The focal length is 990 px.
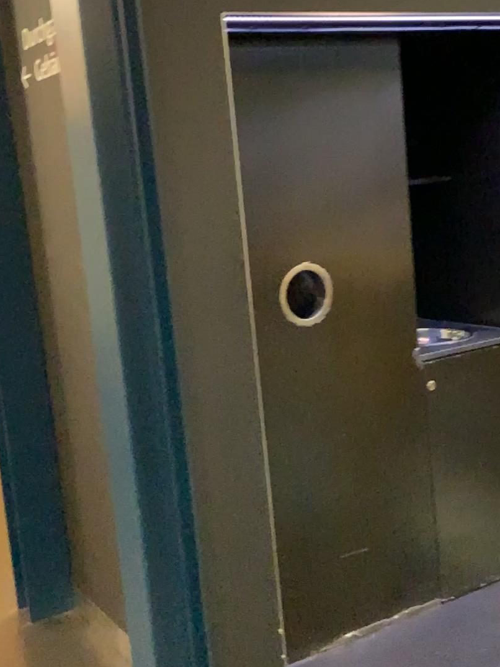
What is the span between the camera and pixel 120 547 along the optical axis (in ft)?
8.42

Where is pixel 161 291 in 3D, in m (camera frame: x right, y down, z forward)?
(-0.22, -0.10, 2.41)

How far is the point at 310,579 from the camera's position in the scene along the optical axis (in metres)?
3.02

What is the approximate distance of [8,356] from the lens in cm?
338

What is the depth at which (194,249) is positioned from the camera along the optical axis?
96.8 inches

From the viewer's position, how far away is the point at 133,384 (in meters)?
2.42

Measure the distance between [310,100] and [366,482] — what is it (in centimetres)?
119

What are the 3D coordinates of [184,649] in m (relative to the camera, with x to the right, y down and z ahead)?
(-0.17, 0.81, 2.56)

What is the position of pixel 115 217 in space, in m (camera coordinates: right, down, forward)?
(-0.32, -0.27, 2.34)

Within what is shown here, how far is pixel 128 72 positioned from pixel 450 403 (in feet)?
5.20

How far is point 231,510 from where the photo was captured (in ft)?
8.52

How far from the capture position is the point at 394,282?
305 centimetres

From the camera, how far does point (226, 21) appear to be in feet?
8.17

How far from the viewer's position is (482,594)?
331 cm
